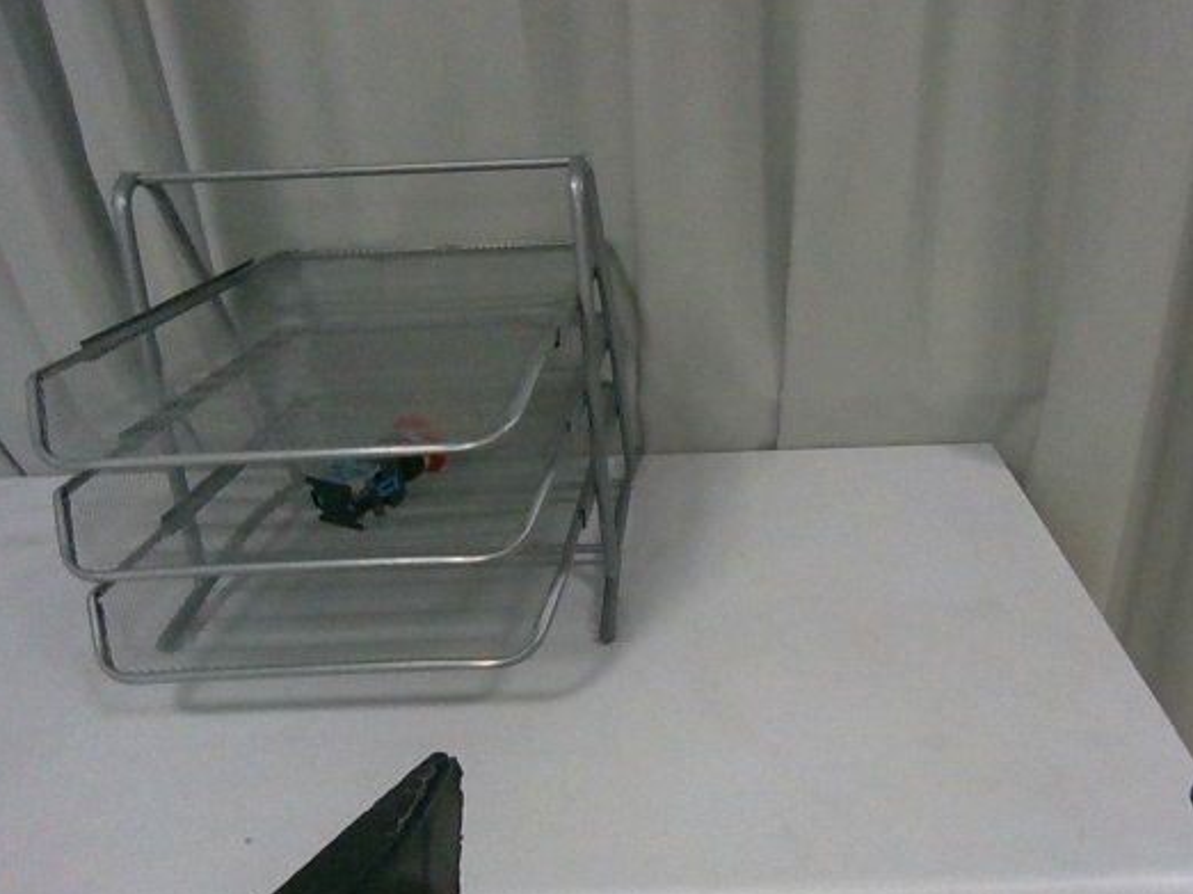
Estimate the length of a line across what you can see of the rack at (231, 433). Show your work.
Physical size ~ 39.5 cm
Opposite edges: (32, 432), (635, 407)
Size in pixels = sqrt((635 - 32)**2 + (432 - 407)**2) = 604 px
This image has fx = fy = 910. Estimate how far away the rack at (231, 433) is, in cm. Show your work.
Distance = focal length * physical size / size in pixels = 910 * 39.5 / 604 = 59.5 cm
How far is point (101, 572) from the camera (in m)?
0.465
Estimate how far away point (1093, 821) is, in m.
0.439
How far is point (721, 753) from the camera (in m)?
0.487
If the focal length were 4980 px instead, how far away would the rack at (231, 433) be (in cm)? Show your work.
Distance = focal length * physical size / size in pixels = 4980 * 39.5 / 604 = 325.7 cm
